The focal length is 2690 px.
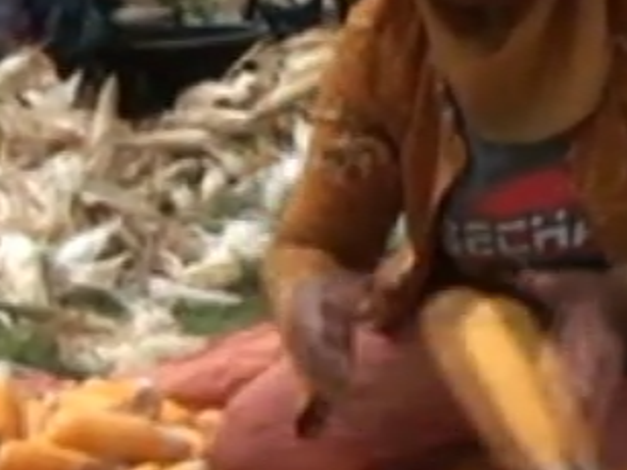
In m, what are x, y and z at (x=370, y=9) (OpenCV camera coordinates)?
(0.08, -0.31, 3.70)

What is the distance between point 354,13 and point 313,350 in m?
0.50

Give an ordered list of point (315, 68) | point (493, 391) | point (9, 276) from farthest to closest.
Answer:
point (315, 68) > point (9, 276) > point (493, 391)

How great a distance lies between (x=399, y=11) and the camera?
367 cm

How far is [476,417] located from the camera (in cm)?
332

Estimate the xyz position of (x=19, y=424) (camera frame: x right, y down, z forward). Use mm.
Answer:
(-420, 271, 3872)

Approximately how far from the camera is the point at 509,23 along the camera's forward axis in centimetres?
349

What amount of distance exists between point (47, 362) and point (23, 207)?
1.06m

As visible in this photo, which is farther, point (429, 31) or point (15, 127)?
point (15, 127)

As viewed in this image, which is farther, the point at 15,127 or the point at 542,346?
the point at 15,127

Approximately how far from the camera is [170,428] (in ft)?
12.9

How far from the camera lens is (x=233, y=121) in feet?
26.7

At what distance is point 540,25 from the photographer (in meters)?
3.47

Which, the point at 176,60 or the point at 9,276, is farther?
the point at 176,60

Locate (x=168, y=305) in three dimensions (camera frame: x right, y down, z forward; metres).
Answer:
(-0.36, 0.18, 6.77)

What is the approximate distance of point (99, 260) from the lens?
6.98 meters

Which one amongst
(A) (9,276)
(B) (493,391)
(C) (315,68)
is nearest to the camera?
(B) (493,391)

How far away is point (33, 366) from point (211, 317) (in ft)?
2.24

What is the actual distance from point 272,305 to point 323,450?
240 millimetres

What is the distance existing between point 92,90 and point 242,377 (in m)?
4.20

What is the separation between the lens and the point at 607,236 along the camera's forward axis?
3.62 meters

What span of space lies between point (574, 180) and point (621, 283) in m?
0.23

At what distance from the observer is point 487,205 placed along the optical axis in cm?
366
